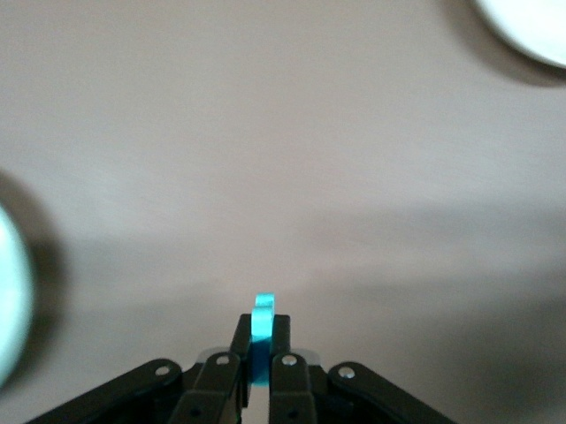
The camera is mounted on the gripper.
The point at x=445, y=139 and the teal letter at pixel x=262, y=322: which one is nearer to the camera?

The teal letter at pixel x=262, y=322

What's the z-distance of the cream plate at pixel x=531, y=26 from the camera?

Approximately 25.2 cm

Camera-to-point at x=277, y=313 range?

Approximately 26.3 cm

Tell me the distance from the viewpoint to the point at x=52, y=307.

Approximately 25.6 cm

